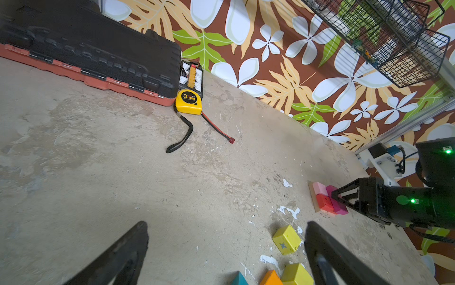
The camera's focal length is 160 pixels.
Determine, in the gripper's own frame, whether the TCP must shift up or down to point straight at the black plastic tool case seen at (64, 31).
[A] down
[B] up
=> [B] up
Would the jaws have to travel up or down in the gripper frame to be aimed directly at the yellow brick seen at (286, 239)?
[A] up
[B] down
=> [B] down
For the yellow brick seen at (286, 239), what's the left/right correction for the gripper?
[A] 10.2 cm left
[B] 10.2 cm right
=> [B] 10.2 cm right
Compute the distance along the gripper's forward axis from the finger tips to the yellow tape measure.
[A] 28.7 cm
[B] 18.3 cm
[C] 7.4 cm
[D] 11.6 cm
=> [A] 28.7 cm
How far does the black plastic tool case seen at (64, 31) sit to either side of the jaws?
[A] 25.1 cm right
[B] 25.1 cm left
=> [B] 25.1 cm left
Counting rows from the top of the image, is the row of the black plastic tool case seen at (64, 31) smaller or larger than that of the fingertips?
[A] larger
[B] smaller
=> [B] smaller
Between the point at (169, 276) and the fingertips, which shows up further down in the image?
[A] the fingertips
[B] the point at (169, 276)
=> [B] the point at (169, 276)
